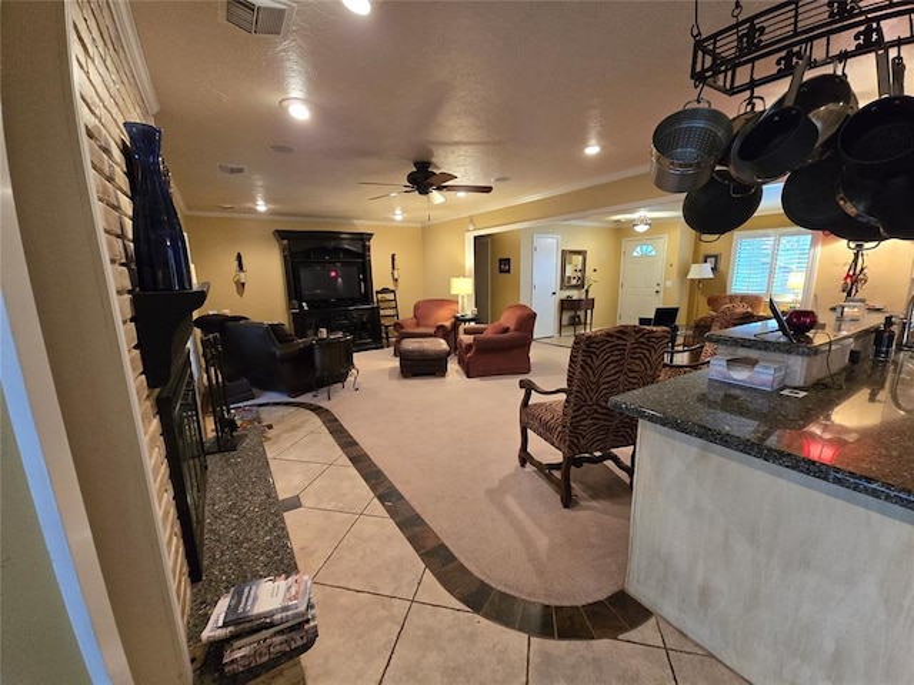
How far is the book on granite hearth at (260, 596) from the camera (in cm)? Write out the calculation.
Edge pixels: (226, 606), (311, 588)
Actual size ≈ 30.4 cm
Apparent size = √((311 - 226)² + (606 - 588)²) = 87 px
Focal length ≈ 370 px
Depth = focal length × actual size / apparent size = 370 × 30.4 / 87 = 129.3 cm
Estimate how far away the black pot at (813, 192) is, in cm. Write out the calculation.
Edge pixels: (826, 154), (826, 230)
Actual size ≈ 30.4 cm
Apparent size = 230 - 154 = 76 px
Depth = focal length × actual size / apparent size = 370 × 30.4 / 76 = 148.0 cm
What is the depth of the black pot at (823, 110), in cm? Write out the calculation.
Edge pixels: (804, 80), (832, 137)
Actual size ≈ 22.3 cm
Apparent size = √((832 - 804)² + (137 - 80)²) = 64 px
Depth = focal length × actual size / apparent size = 370 × 22.3 / 64 = 128.9 cm
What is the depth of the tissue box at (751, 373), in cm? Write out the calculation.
Edge pixels: (708, 365), (784, 379)
Actual size ≈ 34.2 cm
Apparent size = √((784 - 708)² + (379 - 365)²) = 77 px
Depth = focal length × actual size / apparent size = 370 × 34.2 / 77 = 164.3 cm
